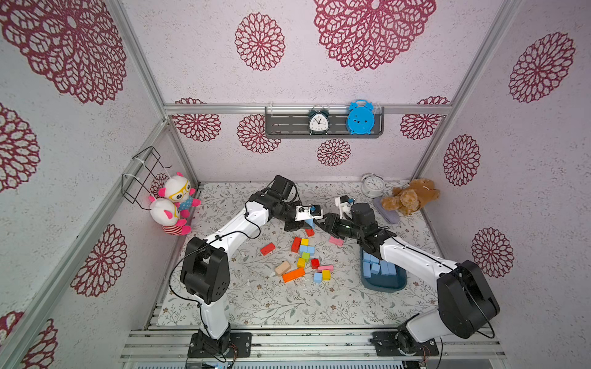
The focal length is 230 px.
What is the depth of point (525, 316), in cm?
67.7
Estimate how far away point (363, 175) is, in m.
1.225
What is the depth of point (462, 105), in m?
0.919
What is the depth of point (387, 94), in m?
0.919
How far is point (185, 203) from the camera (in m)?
1.024
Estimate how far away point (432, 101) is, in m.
0.944
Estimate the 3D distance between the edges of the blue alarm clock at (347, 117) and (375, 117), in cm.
10.8
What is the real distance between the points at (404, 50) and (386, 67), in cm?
7.2
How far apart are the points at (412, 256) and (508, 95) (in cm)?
64.1
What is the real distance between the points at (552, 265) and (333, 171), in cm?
86.4
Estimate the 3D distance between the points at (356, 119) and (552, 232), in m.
0.673
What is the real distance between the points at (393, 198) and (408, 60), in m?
0.544
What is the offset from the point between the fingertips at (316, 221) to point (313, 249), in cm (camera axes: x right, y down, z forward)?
-0.3, 12.5, 10.7
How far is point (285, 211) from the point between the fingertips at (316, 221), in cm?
16.7
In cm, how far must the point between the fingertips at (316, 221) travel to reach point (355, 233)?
17.3
